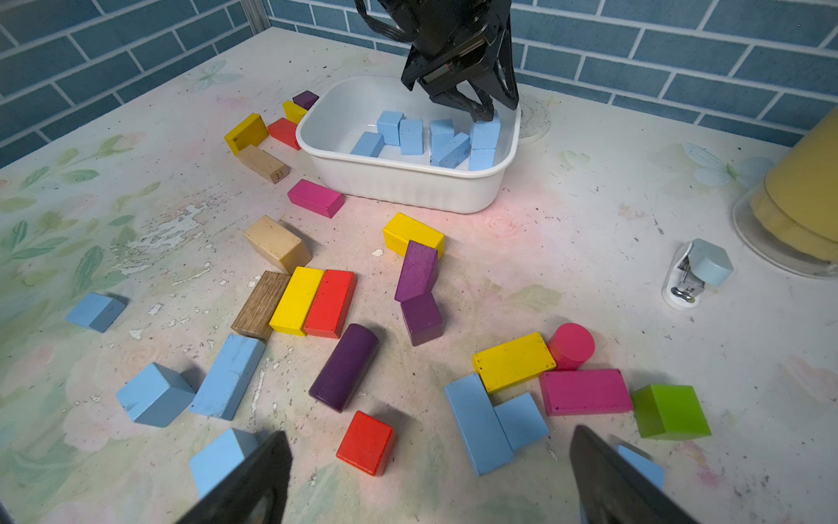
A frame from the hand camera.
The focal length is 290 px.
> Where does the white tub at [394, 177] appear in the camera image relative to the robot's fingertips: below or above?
Above.
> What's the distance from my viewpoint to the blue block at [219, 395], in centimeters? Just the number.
23.0
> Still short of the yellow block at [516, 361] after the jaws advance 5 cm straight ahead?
Yes.
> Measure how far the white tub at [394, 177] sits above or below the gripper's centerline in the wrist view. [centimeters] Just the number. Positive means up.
+3.1
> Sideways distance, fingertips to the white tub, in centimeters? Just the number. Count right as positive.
-3.4
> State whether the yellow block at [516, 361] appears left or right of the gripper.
right
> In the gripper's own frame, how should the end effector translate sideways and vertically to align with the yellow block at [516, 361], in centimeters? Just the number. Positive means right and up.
(+7.3, -7.7)
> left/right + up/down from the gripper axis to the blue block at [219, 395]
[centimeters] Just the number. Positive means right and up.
(-16.1, -9.6)
